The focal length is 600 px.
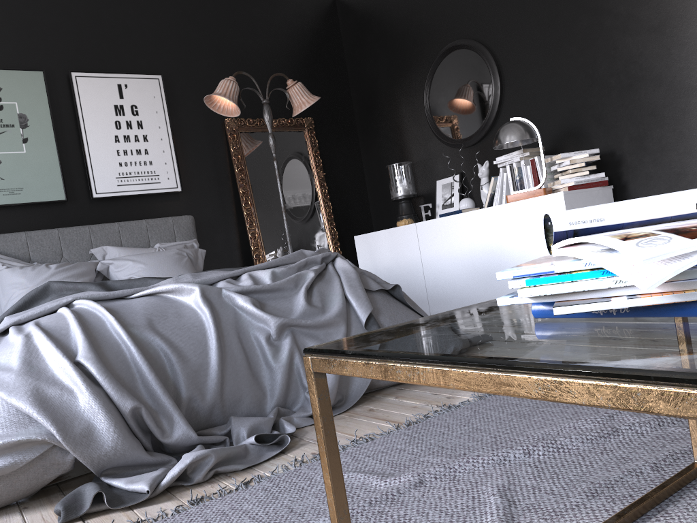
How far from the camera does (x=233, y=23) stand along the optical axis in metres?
5.91

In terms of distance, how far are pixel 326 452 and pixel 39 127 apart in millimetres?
4839

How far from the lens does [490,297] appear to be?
4.56 m

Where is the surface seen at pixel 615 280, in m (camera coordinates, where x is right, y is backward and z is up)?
(0.29, -0.65, -0.01)

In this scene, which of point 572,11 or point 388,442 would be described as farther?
point 572,11

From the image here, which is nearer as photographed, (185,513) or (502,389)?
(502,389)

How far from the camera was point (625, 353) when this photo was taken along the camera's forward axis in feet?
1.79

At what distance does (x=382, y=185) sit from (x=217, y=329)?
4.07 meters

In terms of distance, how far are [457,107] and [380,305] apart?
113 inches

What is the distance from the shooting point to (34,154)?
4.80 metres

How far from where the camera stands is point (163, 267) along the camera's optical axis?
181 inches

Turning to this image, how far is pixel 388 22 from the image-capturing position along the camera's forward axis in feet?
19.6

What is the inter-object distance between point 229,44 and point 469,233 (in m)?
3.10

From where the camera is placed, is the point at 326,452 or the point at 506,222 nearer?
the point at 326,452

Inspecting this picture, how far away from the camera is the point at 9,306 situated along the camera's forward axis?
4.10 meters

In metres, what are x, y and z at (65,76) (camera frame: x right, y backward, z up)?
(-2.35, -5.02, 1.64)

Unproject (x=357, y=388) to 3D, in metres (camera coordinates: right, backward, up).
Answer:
(0.04, -2.89, -0.55)

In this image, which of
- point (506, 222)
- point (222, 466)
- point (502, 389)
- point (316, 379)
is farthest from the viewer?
point (506, 222)

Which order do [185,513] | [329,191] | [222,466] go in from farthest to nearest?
1. [329,191]
2. [222,466]
3. [185,513]

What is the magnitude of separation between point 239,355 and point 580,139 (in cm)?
314

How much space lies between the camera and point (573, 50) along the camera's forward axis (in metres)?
4.41

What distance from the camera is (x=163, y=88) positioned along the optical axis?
5422mm

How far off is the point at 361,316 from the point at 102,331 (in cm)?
119
